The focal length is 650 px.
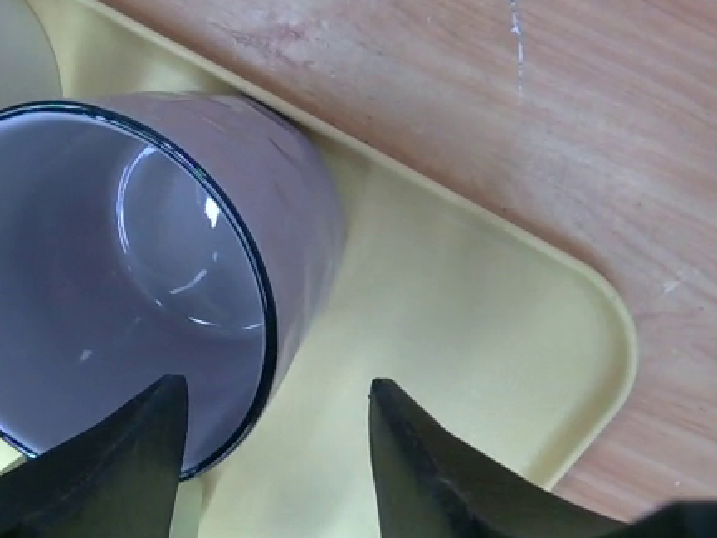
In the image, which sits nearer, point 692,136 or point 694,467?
point 692,136

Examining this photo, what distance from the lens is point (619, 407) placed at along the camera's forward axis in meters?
0.212

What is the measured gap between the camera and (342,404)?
22.7 cm

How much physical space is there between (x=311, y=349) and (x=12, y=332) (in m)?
0.098

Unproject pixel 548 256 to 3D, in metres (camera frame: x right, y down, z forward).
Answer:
(0.056, -0.003, 0.199)

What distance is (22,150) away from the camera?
140mm

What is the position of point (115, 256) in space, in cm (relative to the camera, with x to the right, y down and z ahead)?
(-8.2, -0.4, 21.1)

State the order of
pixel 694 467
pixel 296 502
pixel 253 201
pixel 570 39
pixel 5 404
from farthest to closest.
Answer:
pixel 296 502, pixel 694 467, pixel 570 39, pixel 5 404, pixel 253 201

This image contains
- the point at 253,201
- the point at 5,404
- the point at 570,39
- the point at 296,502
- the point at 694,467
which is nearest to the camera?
the point at 253,201

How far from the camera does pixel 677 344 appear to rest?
7.98 inches

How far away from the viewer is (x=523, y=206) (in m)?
0.199

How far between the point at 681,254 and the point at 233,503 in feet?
0.597

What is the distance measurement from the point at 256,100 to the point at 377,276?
6.7cm

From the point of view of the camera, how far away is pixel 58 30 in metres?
0.205

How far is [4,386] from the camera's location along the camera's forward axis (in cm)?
15.2

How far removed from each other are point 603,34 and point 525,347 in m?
0.092

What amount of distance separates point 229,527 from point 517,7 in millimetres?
212

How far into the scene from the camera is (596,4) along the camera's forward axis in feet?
0.591

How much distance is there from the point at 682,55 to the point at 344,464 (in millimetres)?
165

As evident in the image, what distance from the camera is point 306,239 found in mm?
155

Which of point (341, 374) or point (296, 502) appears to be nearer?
point (341, 374)

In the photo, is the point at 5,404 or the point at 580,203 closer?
the point at 5,404

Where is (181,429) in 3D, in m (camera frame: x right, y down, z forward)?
(-0.038, 0.035, 0.135)
